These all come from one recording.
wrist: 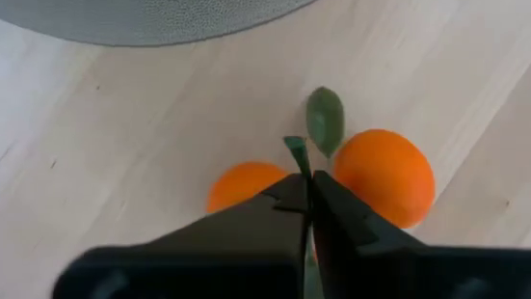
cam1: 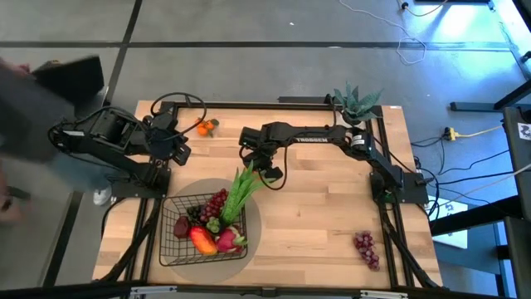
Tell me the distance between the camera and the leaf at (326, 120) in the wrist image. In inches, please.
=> 5.7 inches.
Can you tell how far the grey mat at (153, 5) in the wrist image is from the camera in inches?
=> 6.1 inches.
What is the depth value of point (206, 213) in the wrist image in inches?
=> 6.2 inches.
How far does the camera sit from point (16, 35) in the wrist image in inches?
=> 6.1 inches.
